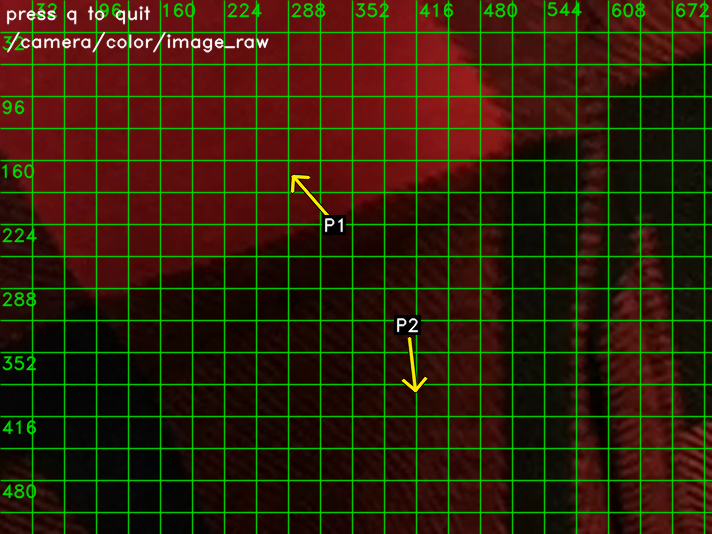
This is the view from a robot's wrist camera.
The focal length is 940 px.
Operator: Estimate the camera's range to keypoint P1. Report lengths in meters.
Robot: 0.065 metres.
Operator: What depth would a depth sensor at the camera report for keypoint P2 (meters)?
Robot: 0.071 metres.
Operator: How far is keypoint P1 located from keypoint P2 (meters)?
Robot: 0.019 metres.
